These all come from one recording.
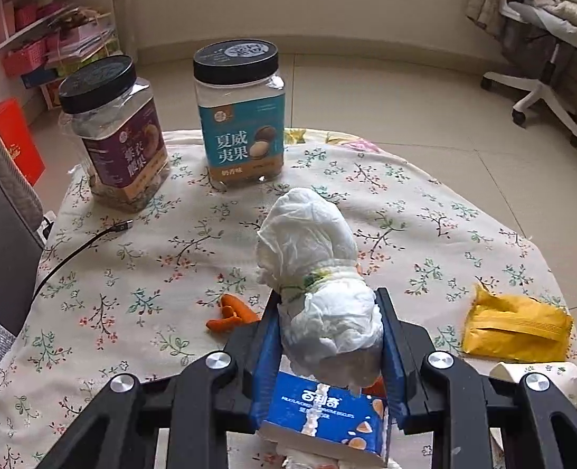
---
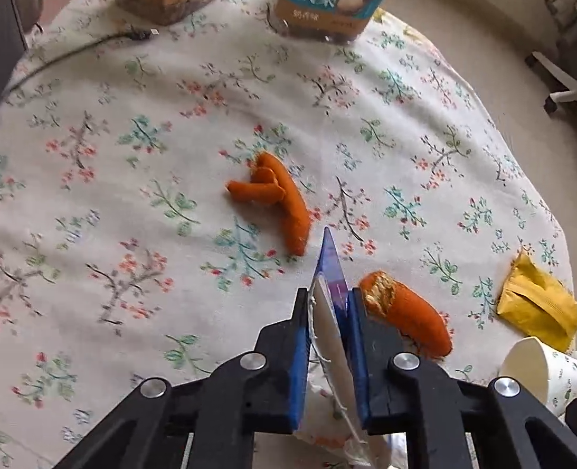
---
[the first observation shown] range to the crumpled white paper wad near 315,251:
110 millimeters
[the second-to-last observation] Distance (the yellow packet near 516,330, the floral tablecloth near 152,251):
375 millimeters
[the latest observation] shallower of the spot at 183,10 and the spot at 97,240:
the spot at 97,240
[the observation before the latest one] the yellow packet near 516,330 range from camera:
241 millimeters
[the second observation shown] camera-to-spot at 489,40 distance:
978 millimeters
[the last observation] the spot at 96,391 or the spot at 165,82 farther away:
the spot at 165,82
